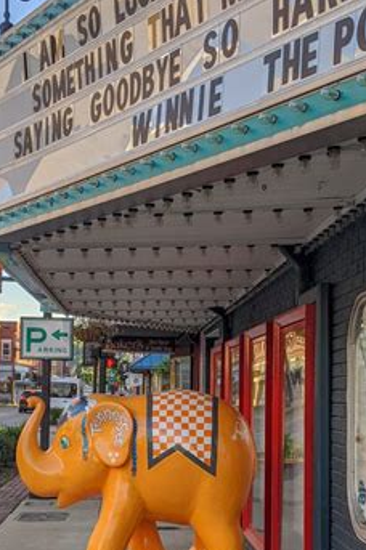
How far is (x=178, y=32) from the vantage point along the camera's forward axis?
13.2ft

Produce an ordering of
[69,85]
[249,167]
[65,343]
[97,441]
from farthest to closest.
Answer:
[65,343] → [97,441] → [69,85] → [249,167]

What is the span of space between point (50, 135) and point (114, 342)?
11.2 m

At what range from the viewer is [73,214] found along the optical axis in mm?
4717

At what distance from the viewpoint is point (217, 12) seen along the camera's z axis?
379 cm

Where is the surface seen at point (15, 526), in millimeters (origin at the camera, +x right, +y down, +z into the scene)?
(-2185, 3271, 11075)

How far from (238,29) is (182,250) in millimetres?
2611

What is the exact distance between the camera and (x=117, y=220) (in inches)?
190

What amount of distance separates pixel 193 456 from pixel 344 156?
2645 millimetres

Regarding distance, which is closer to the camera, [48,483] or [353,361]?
[353,361]

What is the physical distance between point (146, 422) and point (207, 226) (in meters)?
1.44

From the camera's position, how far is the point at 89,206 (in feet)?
14.8

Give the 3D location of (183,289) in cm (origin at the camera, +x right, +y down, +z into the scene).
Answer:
(1, 14, 849)

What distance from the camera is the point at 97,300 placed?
928 centimetres

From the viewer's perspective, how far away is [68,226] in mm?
5039

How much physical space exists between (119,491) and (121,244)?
1629 mm

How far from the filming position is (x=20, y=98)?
539 centimetres

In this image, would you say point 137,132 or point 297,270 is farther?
point 297,270

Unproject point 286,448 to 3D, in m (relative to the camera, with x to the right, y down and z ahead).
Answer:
(0.87, 1.45, 7.16)

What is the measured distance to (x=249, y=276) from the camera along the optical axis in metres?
7.59

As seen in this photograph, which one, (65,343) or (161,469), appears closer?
(161,469)

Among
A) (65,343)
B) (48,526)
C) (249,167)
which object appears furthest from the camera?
(65,343)

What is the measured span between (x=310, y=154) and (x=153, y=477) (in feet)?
9.31
